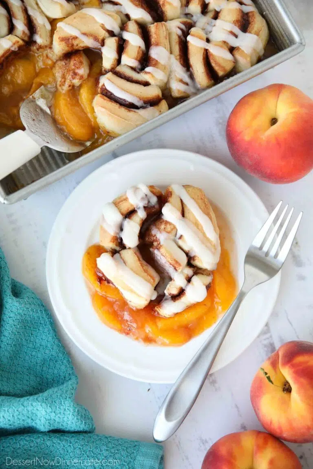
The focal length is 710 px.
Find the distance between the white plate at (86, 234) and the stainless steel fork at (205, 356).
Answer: around 0.135 meters
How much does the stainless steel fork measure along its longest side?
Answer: around 0.200 meters
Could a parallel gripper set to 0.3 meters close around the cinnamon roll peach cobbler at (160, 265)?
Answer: yep
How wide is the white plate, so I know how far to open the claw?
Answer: around 0.183 meters
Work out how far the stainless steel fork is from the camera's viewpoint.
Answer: around 0.530 meters
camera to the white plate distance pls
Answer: around 0.565 meters
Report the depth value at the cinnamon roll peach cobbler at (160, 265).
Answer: around 0.543 meters
